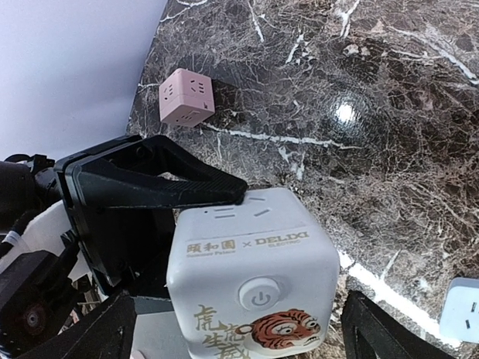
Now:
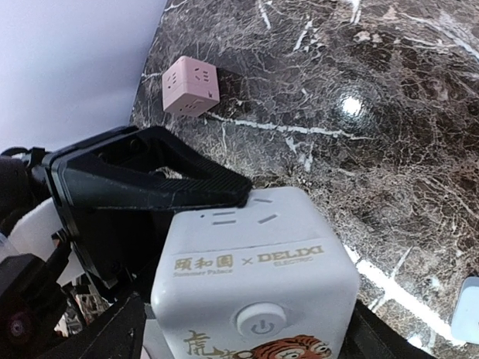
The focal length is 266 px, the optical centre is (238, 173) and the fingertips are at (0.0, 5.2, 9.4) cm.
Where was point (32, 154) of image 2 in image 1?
[35, 161]
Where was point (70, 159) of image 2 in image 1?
[83, 164]
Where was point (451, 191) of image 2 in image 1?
[436, 196]
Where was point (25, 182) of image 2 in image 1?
[31, 187]
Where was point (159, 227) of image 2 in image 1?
[160, 229]
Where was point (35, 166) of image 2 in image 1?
[38, 173]
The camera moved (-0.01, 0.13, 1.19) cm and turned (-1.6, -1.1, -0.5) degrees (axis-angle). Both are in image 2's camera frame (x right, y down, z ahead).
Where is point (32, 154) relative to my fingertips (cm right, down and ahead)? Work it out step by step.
Same point in image 1: (35, 161)
Lens distortion: noticeable, but triangulation still works here
With the camera's turn undone = (35, 161) rotated by (1.6, 1.1, 0.5) degrees = (43, 152)
Parallax in x = 43 - 32 = 11 px
Pixels from centre = 43 - 238 = -195 px
Depth = (focal length * move right - pixels from centre * move ahead) / parallax = (266 * (-0.01) - (-195) * 1.19) / 11 = (-2.66 - (-232.05)) / 11 = 229.39 / 11 = 20.9 cm
Right of the camera ~ -20.5 cm
Down from the camera ~ -1.9 cm
Offset = (right, down, depth) - fingertips = (-20.5, -1.9, 20.9) - (0.0, 5.2, 9.4) = (-20.5, -7.1, 11.5) cm
Would the fingertips close on that exact spot? no
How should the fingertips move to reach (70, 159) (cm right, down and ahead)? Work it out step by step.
Same point in image 1: (83, 164)
Lens distortion: too large to triangulate
Depth by eye ~ 9.8 cm
Right of the camera ~ -7.3 cm
Down from the camera ~ -0.6 cm
Offset = (right, down, depth) - fingertips = (-7.3, -0.6, 9.8) - (0.0, 5.2, 9.4) = (-7.3, -5.8, 0.4) cm
Would the fingertips close on that exact spot? no
